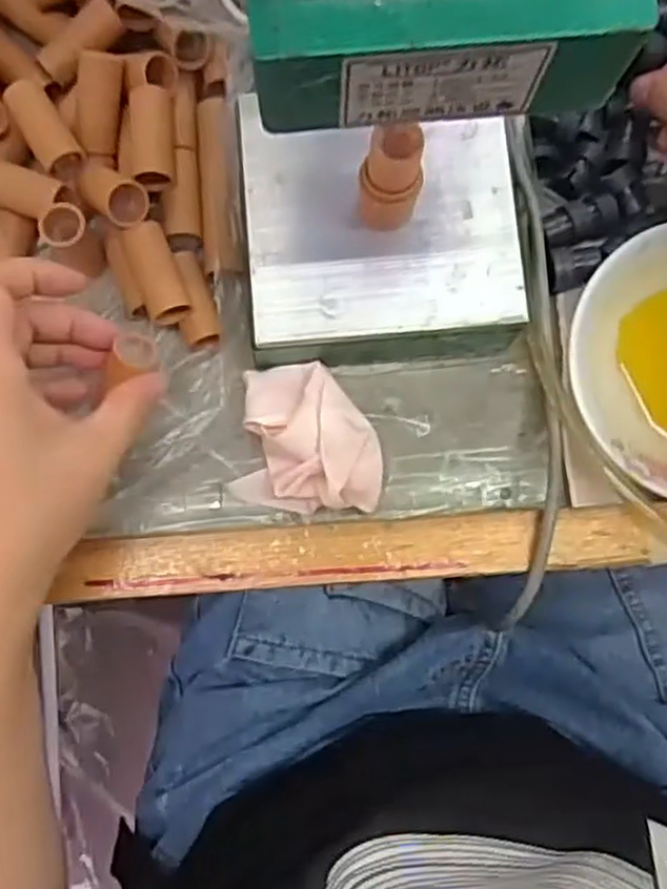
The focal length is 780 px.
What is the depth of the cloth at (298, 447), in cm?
37.2
